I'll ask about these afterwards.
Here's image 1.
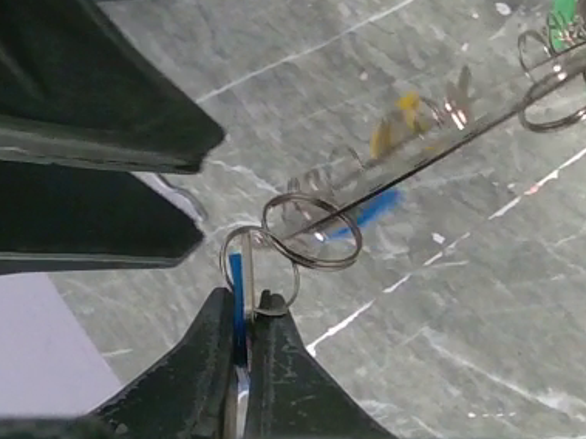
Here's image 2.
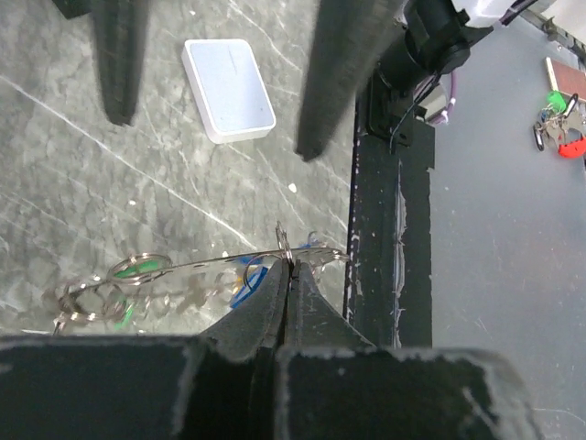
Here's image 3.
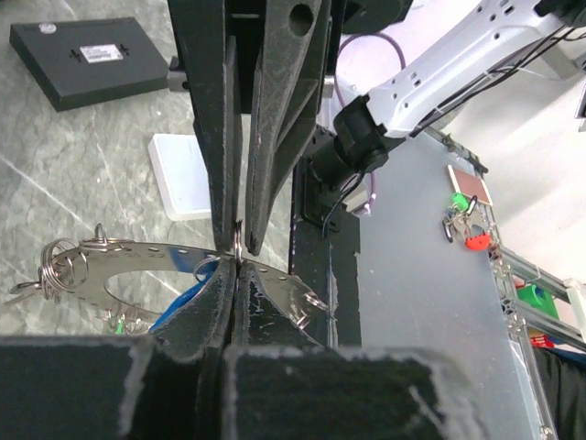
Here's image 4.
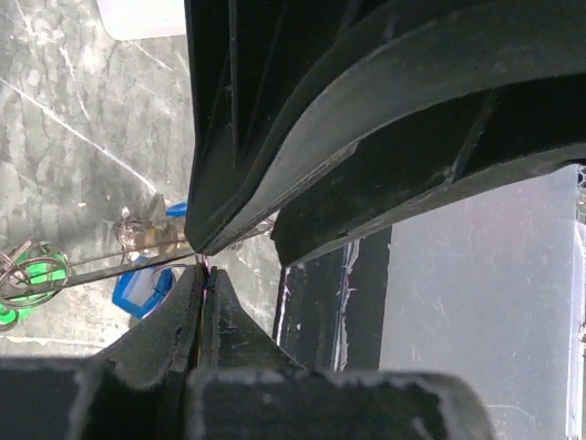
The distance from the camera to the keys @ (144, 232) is 30.7 centimeters.
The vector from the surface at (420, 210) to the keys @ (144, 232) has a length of 23.1 centimeters.
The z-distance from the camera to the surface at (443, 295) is 51.0 centimeters.
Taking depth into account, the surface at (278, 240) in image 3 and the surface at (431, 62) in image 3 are 27.7 centimeters apart.
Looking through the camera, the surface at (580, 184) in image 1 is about 35.6 centimeters away.
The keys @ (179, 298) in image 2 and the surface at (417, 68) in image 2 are 37.2 centimeters apart.
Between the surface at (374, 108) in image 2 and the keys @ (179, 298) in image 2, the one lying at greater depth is the surface at (374, 108) in image 2.
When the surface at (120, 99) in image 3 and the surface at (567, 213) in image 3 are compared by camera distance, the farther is the surface at (567, 213) in image 3.
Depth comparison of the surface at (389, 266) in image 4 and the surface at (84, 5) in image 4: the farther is the surface at (389, 266) in image 4.
